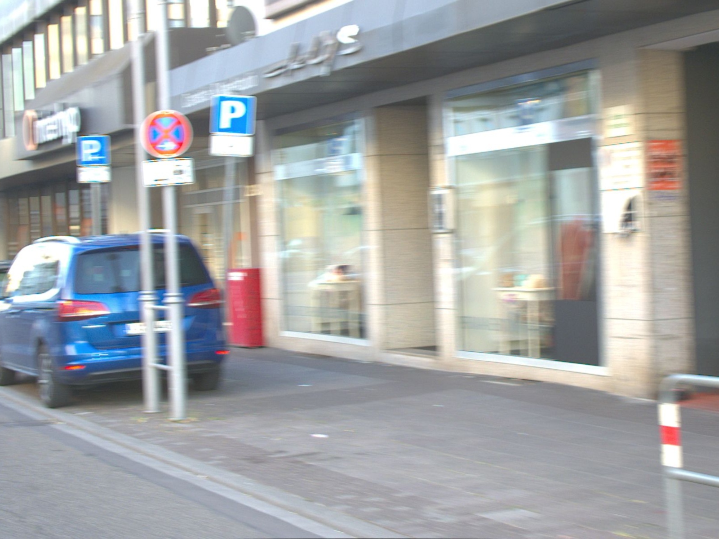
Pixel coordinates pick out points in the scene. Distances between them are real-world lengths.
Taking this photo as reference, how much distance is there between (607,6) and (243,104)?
6.04 metres

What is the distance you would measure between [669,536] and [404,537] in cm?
140

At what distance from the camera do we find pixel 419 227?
59.2ft

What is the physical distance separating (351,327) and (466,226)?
5.39 meters

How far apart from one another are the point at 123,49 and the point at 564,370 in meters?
12.5

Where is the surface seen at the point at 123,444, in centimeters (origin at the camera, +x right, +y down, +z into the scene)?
(-192, 142, 1253)

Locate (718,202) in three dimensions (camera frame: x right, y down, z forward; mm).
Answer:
(3063, -569, 13140)

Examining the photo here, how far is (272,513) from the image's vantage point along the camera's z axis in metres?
9.08

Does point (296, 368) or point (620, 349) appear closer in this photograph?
point (620, 349)

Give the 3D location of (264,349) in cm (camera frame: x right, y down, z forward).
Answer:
(-129, 106, 2071)

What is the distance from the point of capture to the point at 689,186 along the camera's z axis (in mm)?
13028

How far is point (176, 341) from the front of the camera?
1539 centimetres

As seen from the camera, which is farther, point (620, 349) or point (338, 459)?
point (620, 349)

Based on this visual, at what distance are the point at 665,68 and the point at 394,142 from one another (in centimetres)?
546

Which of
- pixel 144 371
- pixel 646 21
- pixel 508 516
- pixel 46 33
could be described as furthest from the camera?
pixel 46 33

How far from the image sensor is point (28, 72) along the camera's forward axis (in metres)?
37.7

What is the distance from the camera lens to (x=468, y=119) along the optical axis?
53.1ft

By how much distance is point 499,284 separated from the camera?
644 inches

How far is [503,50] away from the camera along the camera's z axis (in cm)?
1494

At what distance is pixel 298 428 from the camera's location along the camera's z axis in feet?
41.3

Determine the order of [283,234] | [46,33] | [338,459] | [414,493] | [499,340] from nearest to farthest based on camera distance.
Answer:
1. [414,493]
2. [338,459]
3. [499,340]
4. [283,234]
5. [46,33]

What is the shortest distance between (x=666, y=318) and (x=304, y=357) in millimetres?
6932

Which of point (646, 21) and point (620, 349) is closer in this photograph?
point (646, 21)
